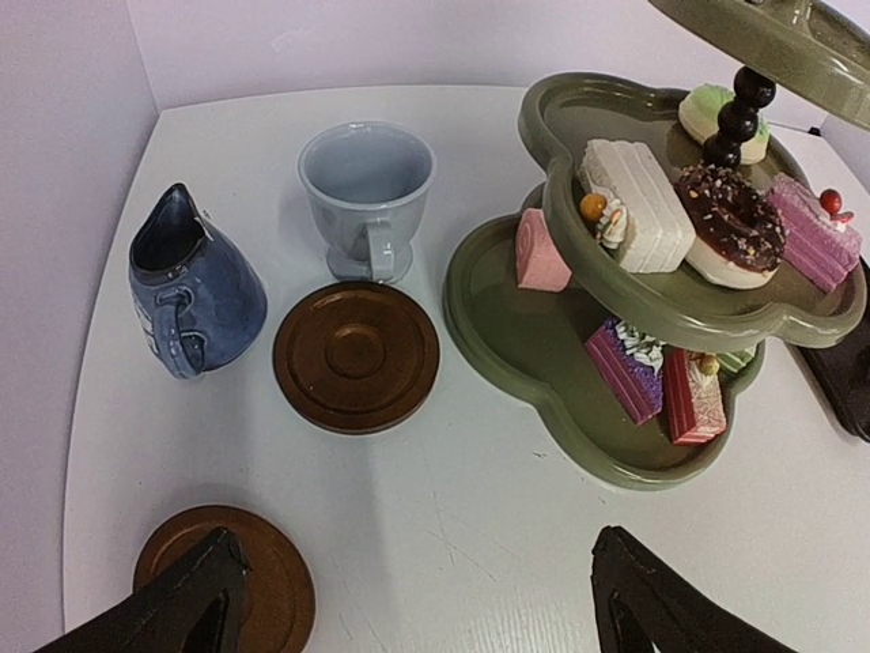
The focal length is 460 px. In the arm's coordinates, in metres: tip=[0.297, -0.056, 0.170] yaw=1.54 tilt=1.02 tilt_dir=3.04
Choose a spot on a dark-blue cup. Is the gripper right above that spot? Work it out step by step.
Dark-blue cup: at (190, 286)
Going straight down, the gripper lands at: (392, 575)
Gap right in the image ≈ -0.123 m
Gap up in the image ≈ 0.141 m
Image right, in the arm's axes = (cos(yaw), sin(yaw)) = (cos(1.54), sin(1.54)) = (0.031, 1.000)
Image up, in the arm's axes = (-sin(yaw), cos(yaw)) = (-1.000, 0.031)
Move = gap right · image right + gap up · image up = -0.123 · (0.031, 1.000) + 0.141 · (-1.000, 0.031) = (-0.145, -0.119) m
Goal = tip + move = (0.297, -0.056) + (-0.145, -0.119) = (0.152, -0.175) m
Length of the move = √((-0.145)² + (-0.119)²) = 0.188 m
Lined up (within 0.02 m)? 0.188 ≥ 0.02, so no
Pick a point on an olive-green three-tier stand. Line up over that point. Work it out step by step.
Olive-green three-tier stand: at (544, 340)
Going straight down, the gripper lands at: (392, 575)
Gap right in the image ≈ 0.104 m
Gap up in the image ≈ 0.156 m
Image right, in the arm's axes = (cos(yaw), sin(yaw)) = (cos(1.54), sin(1.54)) = (0.031, 1.000)
Image up, in the arm's axes = (-sin(yaw), cos(yaw)) = (-1.000, 0.031)
Move = gap right · image right + gap up · image up = 0.104 · (0.031, 1.000) + 0.156 · (-1.000, 0.031) = (-0.153, 0.109) m
Goal = tip + move = (0.297, -0.056) + (-0.153, 0.109) = (0.144, 0.053) m
Length of the move = √((-0.153)² + 0.109²) = 0.188 m
Lined up already (within 0.02 m)? 0.188 ≥ 0.02, so no
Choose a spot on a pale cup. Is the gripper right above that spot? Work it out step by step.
Pale cup: at (367, 191)
Going straight down, the gripper lands at: (392, 575)
Gap right in the image ≈ -0.027 m
Gap up in the image ≈ 0.248 m
Image right, in the arm's axes = (cos(yaw), sin(yaw)) = (cos(1.54), sin(1.54)) = (0.031, 1.000)
Image up, in the arm's axes = (-sin(yaw), cos(yaw)) = (-1.000, 0.031)
Move = gap right · image right + gap up · image up = -0.027 · (0.031, 1.000) + 0.248 · (-1.000, 0.031) = (-0.249, -0.019) m
Goal = tip + move = (0.297, -0.056) + (-0.249, -0.019) = (0.048, -0.075) m
Length of the move = √((-0.249)² + (-0.019)²) = 0.250 m
Lined up (within 0.02 m)? 0.250 ≥ 0.02, so no
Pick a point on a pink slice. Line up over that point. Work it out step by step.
Pink slice: at (813, 234)
Going straight down, the gripper lands at: (392, 575)
Gap right in the image ≈ 0.215 m
Gap up in the image ≈ 0.133 m
Image right, in the arm's axes = (cos(yaw), sin(yaw)) = (cos(1.54), sin(1.54)) = (0.031, 1.000)
Image up, in the arm's axes = (-sin(yaw), cos(yaw)) = (-1.000, 0.031)
Move = gap right · image right + gap up · image up = 0.215 · (0.031, 1.000) + 0.133 · (-1.000, 0.031) = (-0.126, 0.219) m
Goal = tip + move = (0.297, -0.056) + (-0.126, 0.219) = (0.171, 0.163) m
Length of the move = √((-0.126)² + 0.219²) = 0.253 m
Lined up already (within 0.02 m)? 0.253 ≥ 0.02, so no
